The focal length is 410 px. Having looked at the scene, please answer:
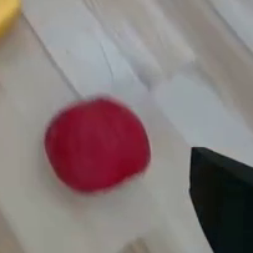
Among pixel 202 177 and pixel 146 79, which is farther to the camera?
pixel 146 79

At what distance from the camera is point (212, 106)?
1.038 feet

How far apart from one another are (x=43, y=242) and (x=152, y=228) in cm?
7.7

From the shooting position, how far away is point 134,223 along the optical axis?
300mm

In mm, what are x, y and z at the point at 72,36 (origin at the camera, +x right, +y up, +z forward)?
(-40, 68, 302)

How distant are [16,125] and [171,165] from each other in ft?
0.38

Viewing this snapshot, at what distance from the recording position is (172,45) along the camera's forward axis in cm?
31.5

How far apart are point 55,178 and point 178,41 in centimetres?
13.7

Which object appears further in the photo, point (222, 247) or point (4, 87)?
point (4, 87)

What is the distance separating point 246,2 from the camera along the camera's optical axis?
32.8 centimetres

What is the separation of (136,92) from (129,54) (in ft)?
0.10

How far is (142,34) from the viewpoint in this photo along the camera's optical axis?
31.2 centimetres

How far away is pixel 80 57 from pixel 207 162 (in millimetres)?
213

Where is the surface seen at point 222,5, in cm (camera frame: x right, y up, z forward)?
(7.0, 9.2, 32.4)

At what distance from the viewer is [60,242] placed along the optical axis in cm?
28.9

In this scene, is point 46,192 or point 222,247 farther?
point 46,192

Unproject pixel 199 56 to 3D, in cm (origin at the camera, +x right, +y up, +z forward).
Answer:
(5.2, 5.2, 31.8)

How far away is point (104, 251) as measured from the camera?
0.966ft

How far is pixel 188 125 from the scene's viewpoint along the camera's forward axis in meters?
0.31

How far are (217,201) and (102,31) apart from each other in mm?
227

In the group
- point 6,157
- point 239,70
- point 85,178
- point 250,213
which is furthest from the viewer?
point 239,70

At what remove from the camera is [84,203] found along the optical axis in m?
0.29

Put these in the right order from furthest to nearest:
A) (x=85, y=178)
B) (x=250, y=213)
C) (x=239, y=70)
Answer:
(x=239, y=70), (x=85, y=178), (x=250, y=213)
